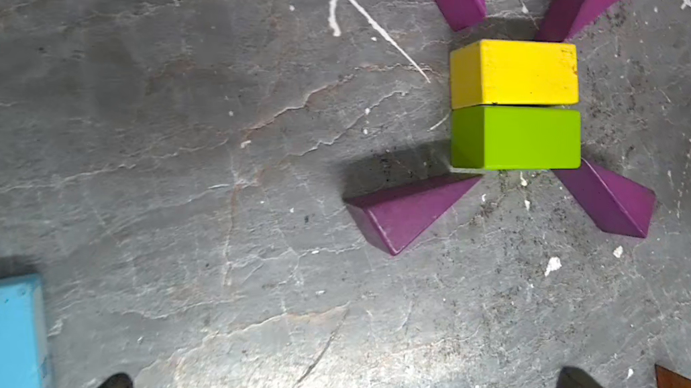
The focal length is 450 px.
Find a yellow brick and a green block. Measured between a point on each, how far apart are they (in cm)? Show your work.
Yellow brick: at (501, 72), depth ~ 21.8 cm
Green block: at (501, 136), depth ~ 21.8 cm
Difference across the image ~ 2.9 cm
Depth difference = 21.8 - 21.8 = 0.0 cm
Straight-line distance = sqrt(difference across the image**2 + depth difference**2) = sqrt(2.9**2 + 0.0**2) = 2.9 cm
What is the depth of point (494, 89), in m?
0.22
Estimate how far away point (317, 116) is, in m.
0.22
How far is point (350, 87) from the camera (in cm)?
22.4
